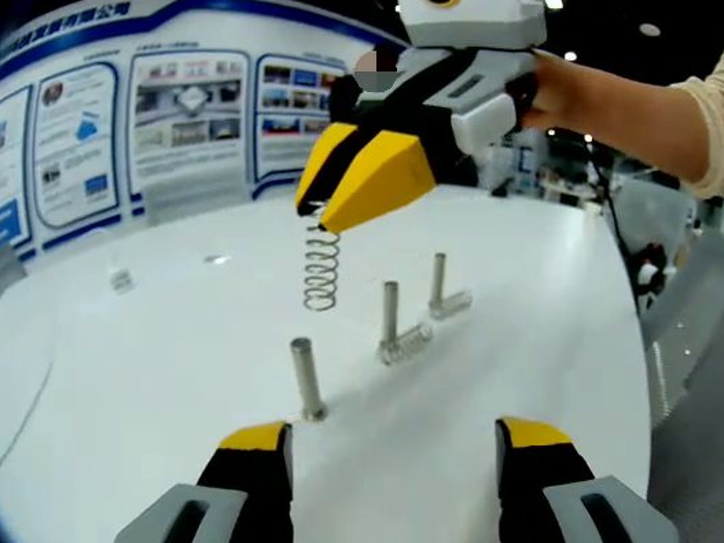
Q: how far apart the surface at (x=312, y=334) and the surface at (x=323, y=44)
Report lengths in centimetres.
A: about 280.1 cm
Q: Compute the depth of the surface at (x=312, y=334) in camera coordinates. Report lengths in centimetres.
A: about 25.8 cm
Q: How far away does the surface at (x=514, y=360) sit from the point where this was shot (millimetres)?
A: about 210 mm
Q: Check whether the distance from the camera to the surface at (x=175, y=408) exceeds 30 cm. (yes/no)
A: no
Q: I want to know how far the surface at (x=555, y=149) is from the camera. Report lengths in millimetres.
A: about 3814 mm
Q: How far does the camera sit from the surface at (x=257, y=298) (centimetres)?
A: about 32.2 cm
